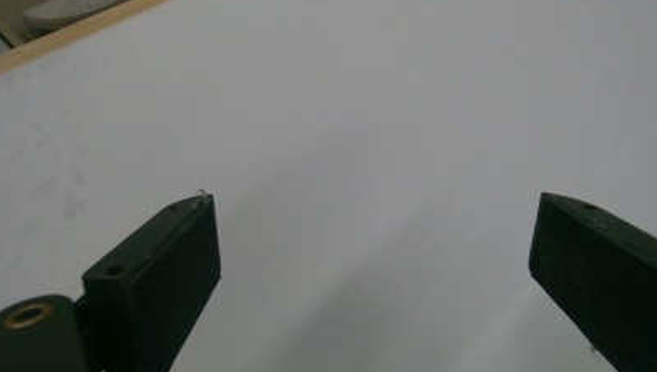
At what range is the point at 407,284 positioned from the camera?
0.149 metres

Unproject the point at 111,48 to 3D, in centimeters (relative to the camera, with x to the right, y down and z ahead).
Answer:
(-17.5, -11.0, 29.3)

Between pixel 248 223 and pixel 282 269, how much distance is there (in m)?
0.032

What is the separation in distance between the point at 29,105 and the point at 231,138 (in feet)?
0.540

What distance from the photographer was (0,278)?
6.89 inches

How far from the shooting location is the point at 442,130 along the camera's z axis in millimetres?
198

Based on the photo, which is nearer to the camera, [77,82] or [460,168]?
[460,168]

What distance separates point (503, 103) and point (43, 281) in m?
0.255

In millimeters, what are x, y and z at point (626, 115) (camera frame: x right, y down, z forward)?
(159, -38, 188)

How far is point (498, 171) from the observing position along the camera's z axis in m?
0.176

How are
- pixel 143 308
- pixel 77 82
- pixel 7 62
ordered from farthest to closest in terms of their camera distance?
pixel 7 62 > pixel 77 82 > pixel 143 308

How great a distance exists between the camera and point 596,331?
0.242 ft

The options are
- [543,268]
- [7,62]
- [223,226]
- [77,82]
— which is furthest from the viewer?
[7,62]

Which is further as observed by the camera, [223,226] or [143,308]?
[223,226]

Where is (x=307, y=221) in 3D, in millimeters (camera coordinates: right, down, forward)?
(-10, 17, 173)

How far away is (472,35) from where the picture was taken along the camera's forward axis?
0.247 metres

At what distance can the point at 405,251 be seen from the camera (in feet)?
0.516

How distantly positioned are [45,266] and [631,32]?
365 millimetres

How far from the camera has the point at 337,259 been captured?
0.523 ft

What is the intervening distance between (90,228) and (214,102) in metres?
0.104

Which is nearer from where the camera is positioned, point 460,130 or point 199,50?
point 460,130

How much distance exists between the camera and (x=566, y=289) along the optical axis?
0.082m

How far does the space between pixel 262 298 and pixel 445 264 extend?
0.079 meters
